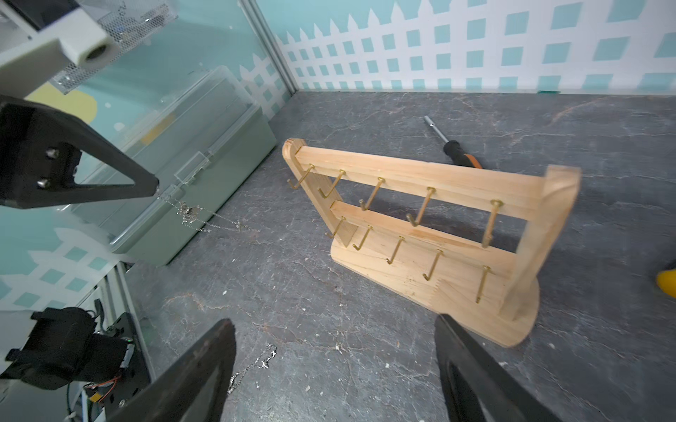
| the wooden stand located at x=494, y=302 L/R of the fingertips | right |
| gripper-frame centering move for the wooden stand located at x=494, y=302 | right: 17.5 cm; down: 11.7 cm |
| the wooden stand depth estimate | 25.7 cm |
